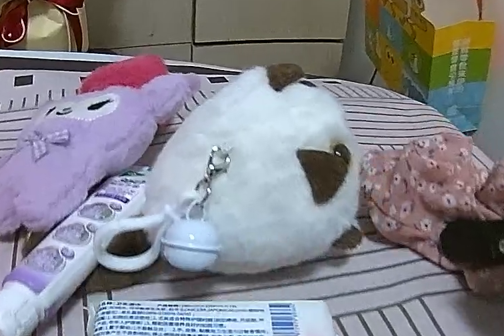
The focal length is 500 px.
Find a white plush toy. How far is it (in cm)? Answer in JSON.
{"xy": [252, 187], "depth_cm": 16.7}
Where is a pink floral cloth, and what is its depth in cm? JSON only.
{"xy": [426, 184], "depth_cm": 21.3}
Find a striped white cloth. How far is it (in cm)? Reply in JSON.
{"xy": [397, 307], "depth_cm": 19.6}
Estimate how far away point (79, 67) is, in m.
0.404
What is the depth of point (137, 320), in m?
0.151
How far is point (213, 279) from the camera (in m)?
0.202
